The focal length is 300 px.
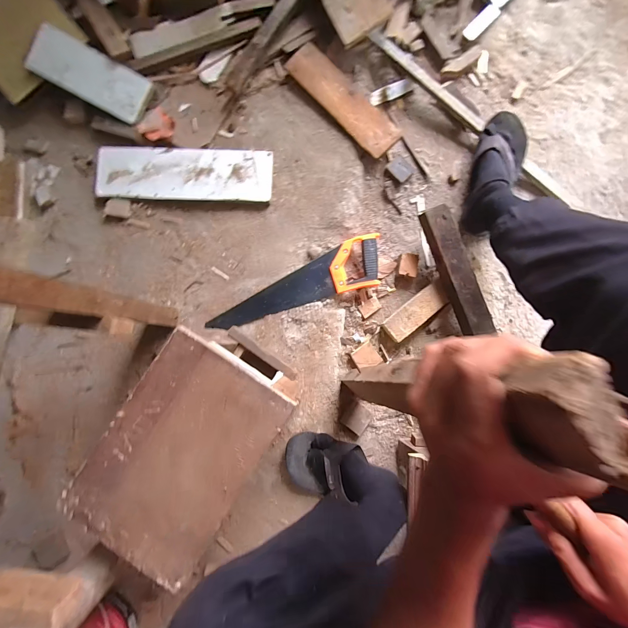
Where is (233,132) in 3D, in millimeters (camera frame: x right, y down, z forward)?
(-193, -434, 716)

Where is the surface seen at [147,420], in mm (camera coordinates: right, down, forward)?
(-253, 163, 455)

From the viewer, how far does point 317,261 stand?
692 millimetres

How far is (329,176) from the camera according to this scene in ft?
2.317

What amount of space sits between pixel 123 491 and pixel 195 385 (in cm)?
18.6

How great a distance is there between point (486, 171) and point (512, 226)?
24.2cm

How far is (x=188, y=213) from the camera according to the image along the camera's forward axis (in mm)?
701

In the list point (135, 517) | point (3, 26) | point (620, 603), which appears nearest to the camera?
point (620, 603)

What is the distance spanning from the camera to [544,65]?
766 mm

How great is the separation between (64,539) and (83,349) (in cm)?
41.2

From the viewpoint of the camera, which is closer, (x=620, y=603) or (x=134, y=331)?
(x=620, y=603)

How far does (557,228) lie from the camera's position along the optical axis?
1.365ft

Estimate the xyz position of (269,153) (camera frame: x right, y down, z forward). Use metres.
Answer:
(-0.104, -0.374, 0.698)

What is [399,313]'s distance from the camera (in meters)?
0.682

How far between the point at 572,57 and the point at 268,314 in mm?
1015

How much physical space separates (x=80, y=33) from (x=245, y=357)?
851 mm

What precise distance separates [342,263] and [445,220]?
0.235m

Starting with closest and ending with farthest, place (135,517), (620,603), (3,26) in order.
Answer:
(620,603)
(135,517)
(3,26)

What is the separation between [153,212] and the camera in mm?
704

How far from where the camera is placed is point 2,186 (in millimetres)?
684

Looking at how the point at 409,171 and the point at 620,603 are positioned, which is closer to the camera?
the point at 620,603

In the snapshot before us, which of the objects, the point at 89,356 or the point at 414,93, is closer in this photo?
the point at 89,356

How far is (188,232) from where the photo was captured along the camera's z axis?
0.698m
